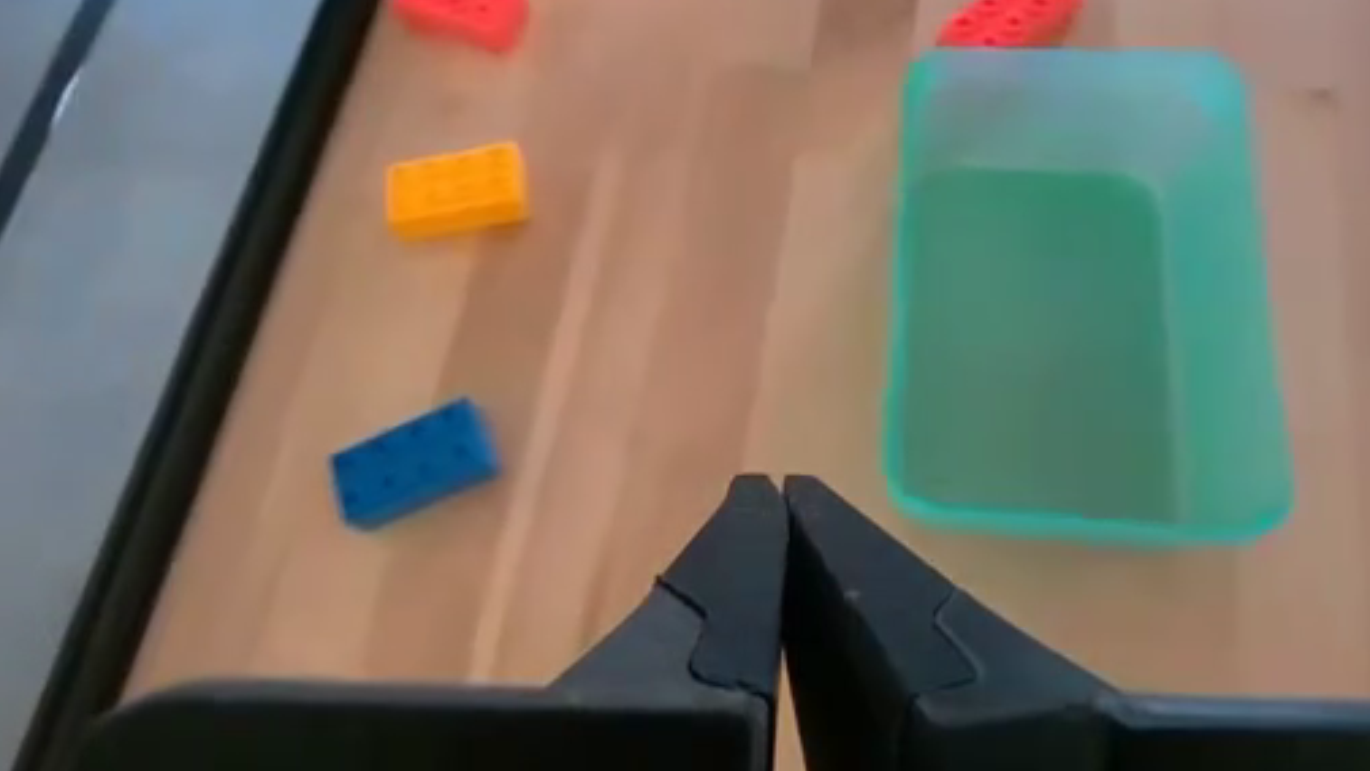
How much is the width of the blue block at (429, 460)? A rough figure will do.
4 cm
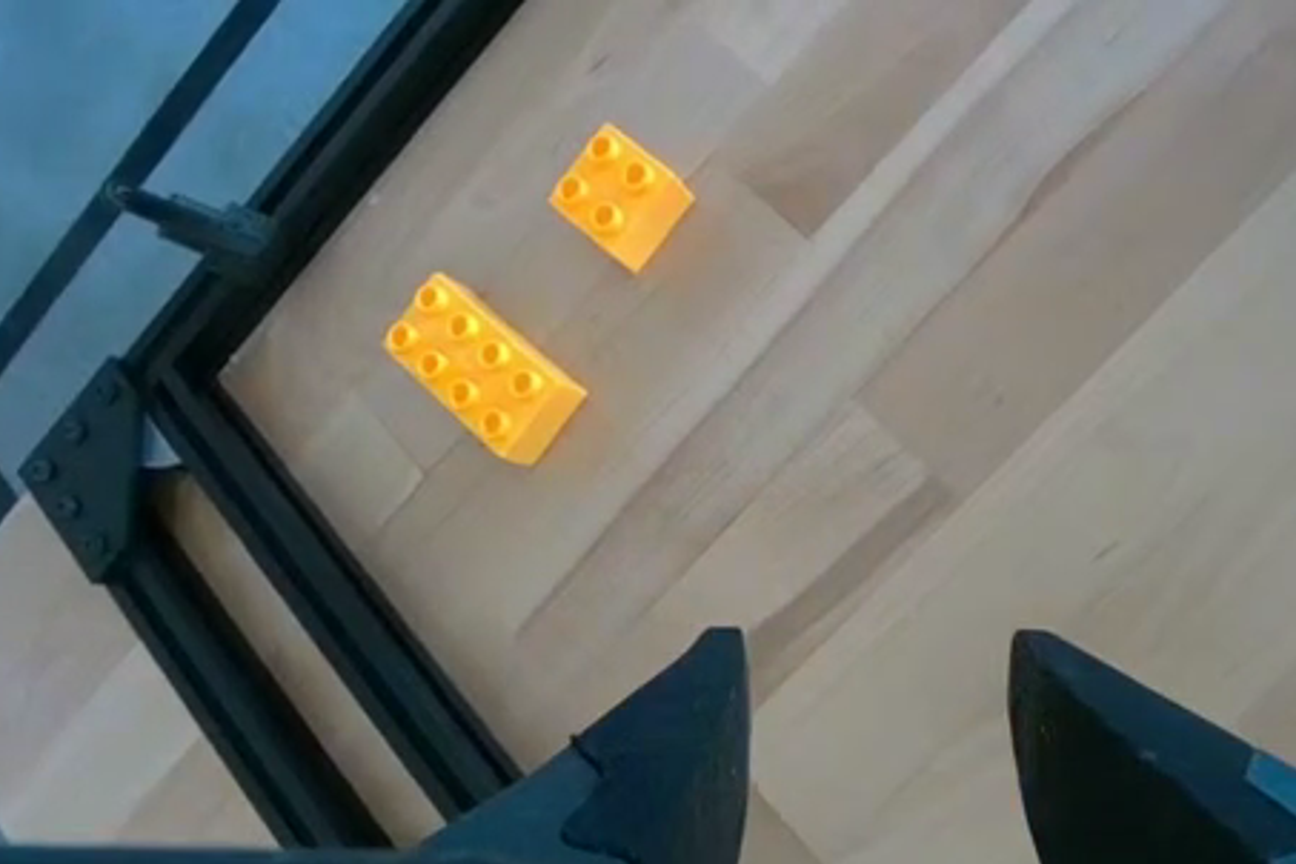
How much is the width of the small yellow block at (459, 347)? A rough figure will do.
3 cm
